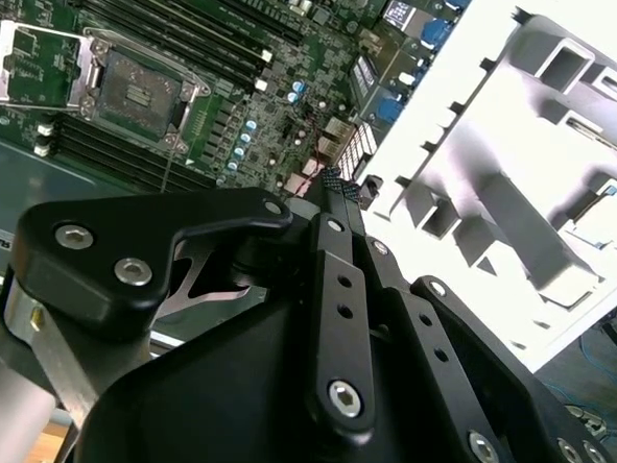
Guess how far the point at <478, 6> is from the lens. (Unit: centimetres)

Estimated at 16.2 centimetres.

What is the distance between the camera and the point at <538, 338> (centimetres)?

Somewhere near 50.2 centimetres.

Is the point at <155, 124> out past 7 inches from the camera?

yes

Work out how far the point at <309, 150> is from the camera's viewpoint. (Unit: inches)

13.7 inches.

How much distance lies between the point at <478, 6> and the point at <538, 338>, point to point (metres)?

Just about 0.454 metres.

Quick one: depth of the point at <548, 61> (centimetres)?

About 29.2 centimetres from the camera.

